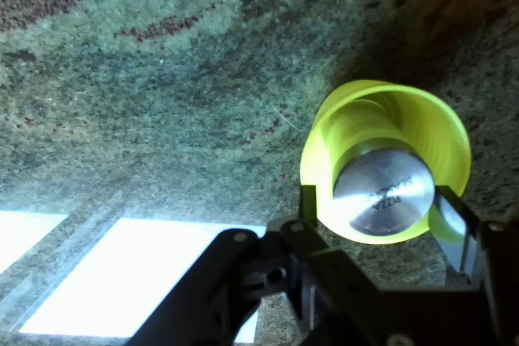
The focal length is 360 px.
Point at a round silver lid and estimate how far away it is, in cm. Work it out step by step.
Pixel: (385, 181)
Edge pixels: (333, 192), (434, 192)
Size in pixels = 434 - 333 = 101 px
Physical size ~ 4.3 cm
Depth = focal length * physical size / size in pixels = 360 * 4.3 / 101 = 15.3 cm
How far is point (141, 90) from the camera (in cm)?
22.9
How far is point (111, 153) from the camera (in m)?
0.246
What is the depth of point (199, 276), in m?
0.097
